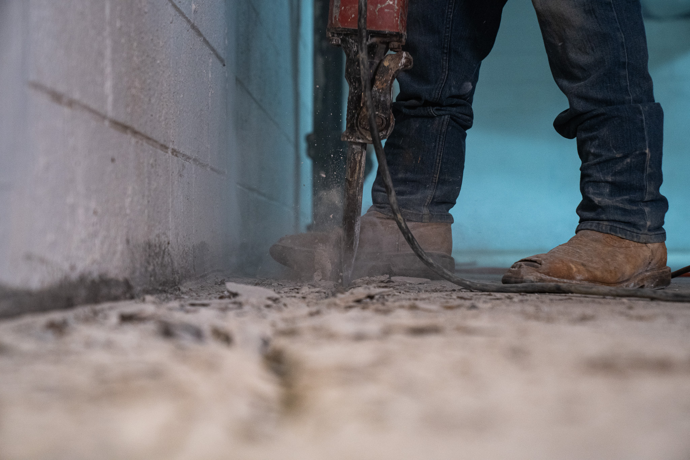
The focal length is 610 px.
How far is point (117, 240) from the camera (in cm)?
69.3
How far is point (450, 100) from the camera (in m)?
1.162
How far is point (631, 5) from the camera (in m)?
0.957
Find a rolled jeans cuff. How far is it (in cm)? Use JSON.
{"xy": [622, 232], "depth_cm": 96.6}
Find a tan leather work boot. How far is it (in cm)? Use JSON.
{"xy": [370, 249], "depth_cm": 112.2}
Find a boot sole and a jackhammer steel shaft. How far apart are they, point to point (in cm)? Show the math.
Boot sole: pixel (633, 282), depth ≈ 97.1 cm
Jackhammer steel shaft: pixel (352, 207), depth ≈ 98.9 cm
Gap across the image ≈ 46.7 cm
Depth gap = 98.9 - 97.1 = 1.8 cm
Distance = √(gap across the image² + depth gap²) = √(46.7² + 1.8²) = 46.7 cm
